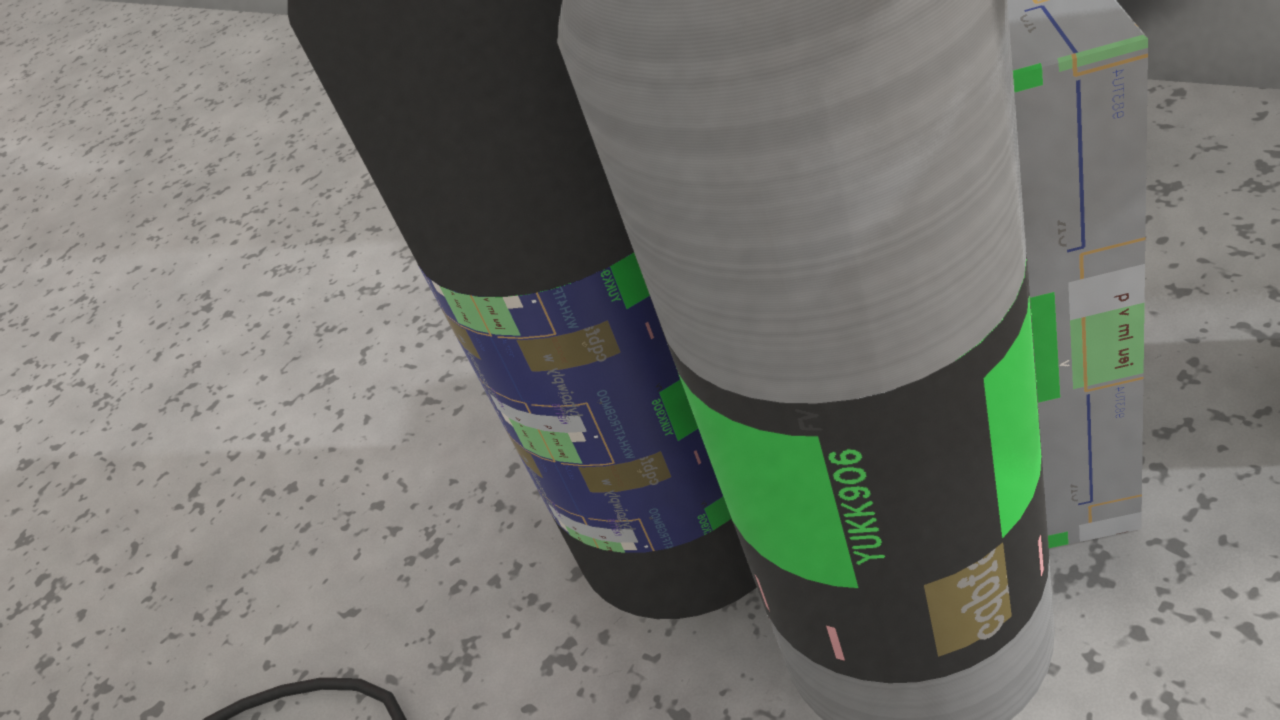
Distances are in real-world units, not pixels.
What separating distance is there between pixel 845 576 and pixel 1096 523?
130mm

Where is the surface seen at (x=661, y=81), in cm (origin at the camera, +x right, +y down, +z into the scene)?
(0.4, -4.9, 19.8)

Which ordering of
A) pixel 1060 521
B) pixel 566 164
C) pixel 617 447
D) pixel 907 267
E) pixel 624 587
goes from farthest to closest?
1. pixel 624 587
2. pixel 1060 521
3. pixel 617 447
4. pixel 566 164
5. pixel 907 267

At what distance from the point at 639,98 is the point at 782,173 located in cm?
2.9

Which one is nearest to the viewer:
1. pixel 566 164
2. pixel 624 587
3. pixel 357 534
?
pixel 566 164

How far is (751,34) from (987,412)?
11.2 centimetres

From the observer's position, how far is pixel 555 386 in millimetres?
325

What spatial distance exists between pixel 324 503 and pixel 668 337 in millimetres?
284

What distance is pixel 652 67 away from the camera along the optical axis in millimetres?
198

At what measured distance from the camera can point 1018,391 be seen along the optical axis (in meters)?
0.264

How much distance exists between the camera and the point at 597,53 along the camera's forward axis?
0.680 ft

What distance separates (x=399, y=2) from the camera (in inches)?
9.83

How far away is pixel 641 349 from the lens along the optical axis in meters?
0.320

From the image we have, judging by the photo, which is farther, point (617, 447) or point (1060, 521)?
point (1060, 521)

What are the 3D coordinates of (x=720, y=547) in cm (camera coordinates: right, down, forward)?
(2.7, 6.3, 38.1)

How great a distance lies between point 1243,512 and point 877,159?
243mm

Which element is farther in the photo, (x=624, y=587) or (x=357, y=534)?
(x=357, y=534)

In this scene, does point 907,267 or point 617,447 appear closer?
point 907,267

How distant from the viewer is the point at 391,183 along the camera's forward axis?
29.1 centimetres

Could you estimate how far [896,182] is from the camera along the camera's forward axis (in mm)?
207

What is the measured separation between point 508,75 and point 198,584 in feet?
1.049

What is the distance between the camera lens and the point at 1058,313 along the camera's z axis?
310 millimetres

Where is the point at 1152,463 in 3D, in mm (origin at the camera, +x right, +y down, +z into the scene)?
(178, 36, 392)
